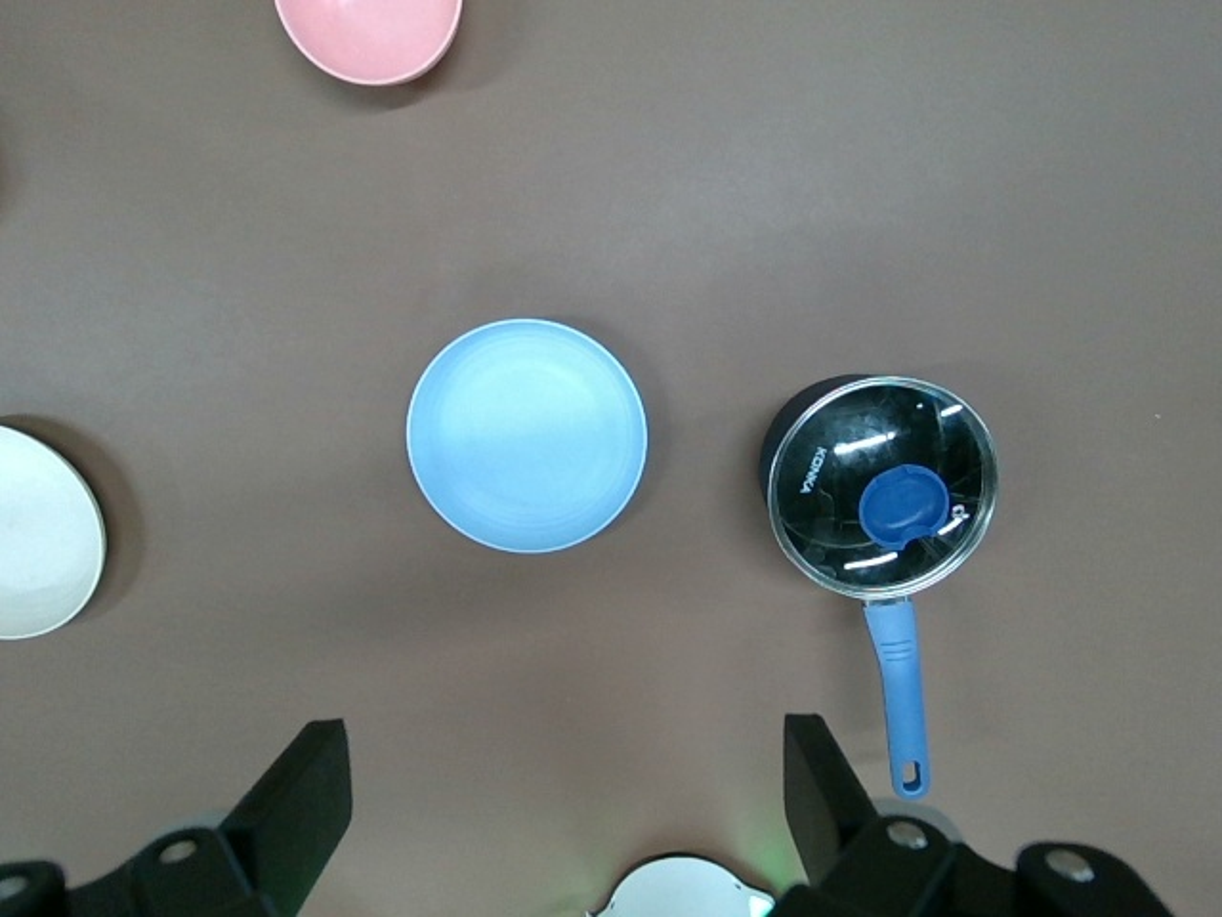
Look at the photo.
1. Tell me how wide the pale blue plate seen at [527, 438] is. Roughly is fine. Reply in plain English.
198 mm
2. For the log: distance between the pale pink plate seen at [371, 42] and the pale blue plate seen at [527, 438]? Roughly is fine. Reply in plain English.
That's roughly 325 mm.
